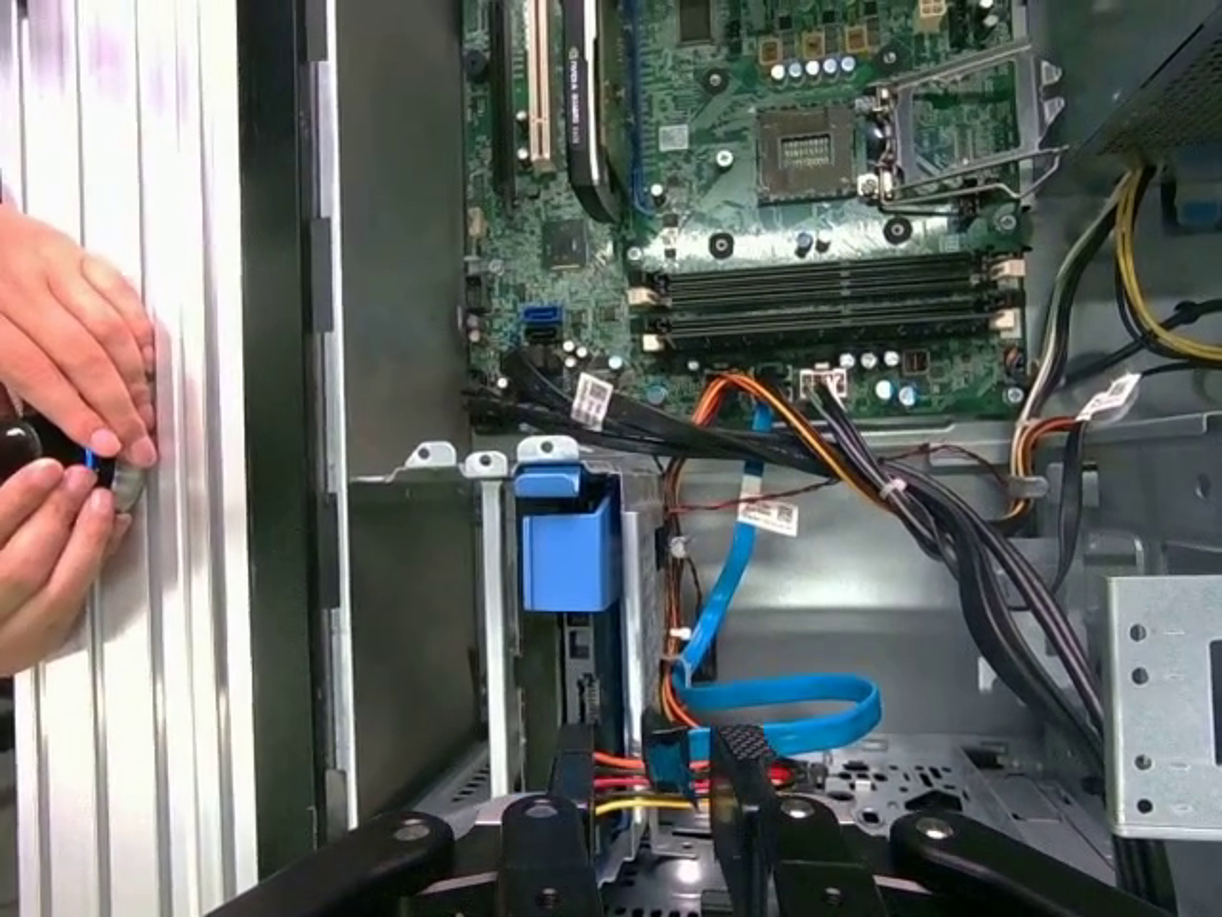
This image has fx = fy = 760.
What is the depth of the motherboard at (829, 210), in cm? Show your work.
Actual span ≈ 24.4 cm
Edges: (468, 210), (1024, 210)
Apparent span = 1024 - 468 = 556 px
Depth = focal length * actual span / apparent span = 760 * 24.4 / 556 = 33.4 cm
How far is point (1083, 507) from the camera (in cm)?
26.2
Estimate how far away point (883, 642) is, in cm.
34.0
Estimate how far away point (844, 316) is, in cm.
31.9
